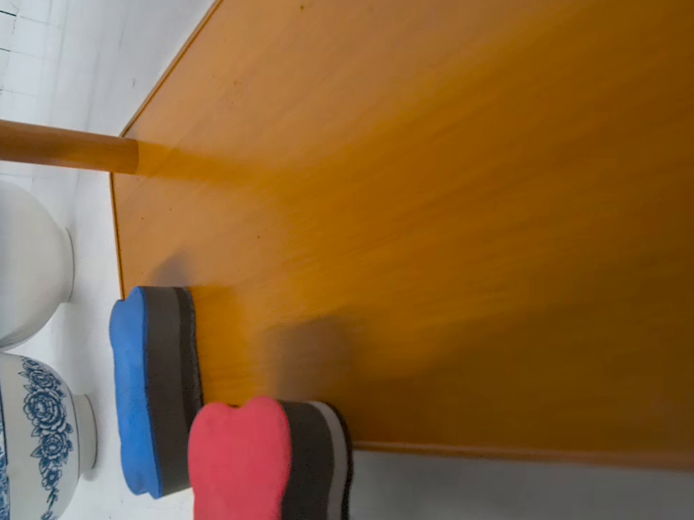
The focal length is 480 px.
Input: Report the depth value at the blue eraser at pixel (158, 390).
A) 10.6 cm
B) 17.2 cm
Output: B
